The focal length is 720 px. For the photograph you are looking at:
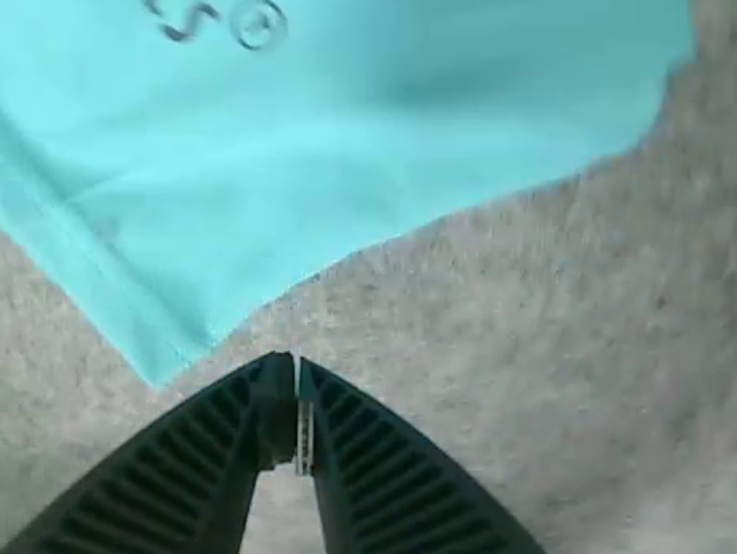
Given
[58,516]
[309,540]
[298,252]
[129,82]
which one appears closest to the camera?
[58,516]

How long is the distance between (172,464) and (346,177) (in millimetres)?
114

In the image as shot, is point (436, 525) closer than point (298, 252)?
Yes

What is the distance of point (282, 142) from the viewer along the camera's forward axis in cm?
19.3

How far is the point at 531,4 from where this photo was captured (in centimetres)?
18.0

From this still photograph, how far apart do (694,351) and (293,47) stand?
5.85 inches

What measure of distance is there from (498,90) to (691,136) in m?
0.053

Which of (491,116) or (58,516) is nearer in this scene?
(58,516)

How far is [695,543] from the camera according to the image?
259 millimetres

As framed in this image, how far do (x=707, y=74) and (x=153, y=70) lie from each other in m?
0.142

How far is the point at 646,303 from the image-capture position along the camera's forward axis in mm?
217

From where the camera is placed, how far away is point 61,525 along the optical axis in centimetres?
8.7

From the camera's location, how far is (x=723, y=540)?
0.258 metres

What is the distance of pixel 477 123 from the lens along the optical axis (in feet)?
0.629

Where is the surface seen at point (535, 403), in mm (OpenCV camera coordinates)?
(53, 40, 233)

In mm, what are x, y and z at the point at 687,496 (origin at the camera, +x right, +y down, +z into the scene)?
(106, 73, 249)

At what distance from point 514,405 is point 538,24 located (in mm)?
115

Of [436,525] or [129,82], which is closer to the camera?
[436,525]

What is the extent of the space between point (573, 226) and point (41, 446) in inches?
7.23

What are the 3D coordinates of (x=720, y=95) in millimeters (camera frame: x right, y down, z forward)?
(91, -47, 190)

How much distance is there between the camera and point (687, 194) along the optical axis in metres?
0.202

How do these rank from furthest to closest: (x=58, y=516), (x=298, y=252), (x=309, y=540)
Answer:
(x=309, y=540)
(x=298, y=252)
(x=58, y=516)

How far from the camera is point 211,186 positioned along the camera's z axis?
19.9 cm
